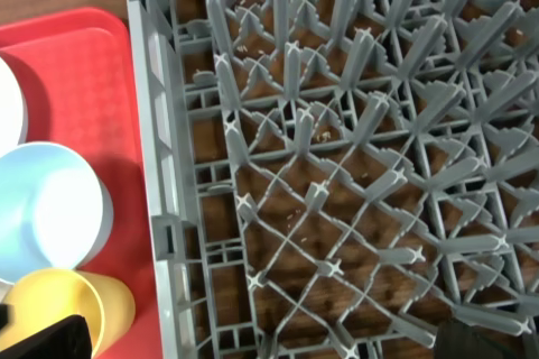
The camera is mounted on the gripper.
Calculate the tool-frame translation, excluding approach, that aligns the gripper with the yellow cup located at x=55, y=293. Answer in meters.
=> left: 0.17; down: 0.12
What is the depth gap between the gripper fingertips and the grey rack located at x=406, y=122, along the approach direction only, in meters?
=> 0.25
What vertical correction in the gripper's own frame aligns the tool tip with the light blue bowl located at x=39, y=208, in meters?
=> down: 0.08
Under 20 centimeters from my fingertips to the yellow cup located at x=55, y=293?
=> No.
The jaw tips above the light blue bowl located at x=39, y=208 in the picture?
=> No.
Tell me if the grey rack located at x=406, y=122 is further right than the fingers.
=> Yes.
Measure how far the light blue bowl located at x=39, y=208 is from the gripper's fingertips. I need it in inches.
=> 13
